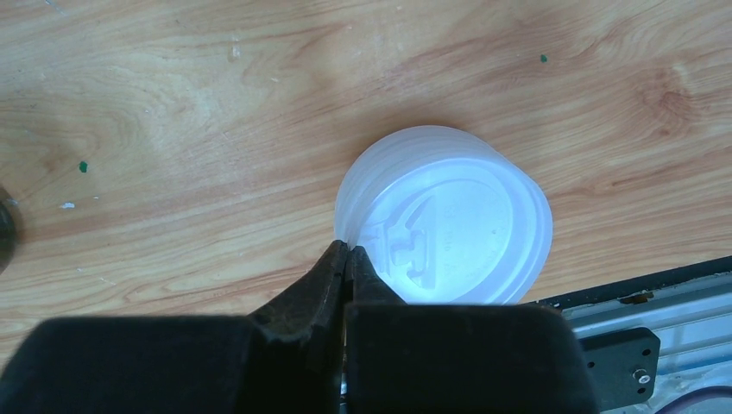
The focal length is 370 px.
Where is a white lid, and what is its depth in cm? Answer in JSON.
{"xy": [443, 210], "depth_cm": 16.3}
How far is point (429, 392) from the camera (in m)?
0.030
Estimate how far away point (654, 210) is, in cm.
22.0
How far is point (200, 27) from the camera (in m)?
0.163
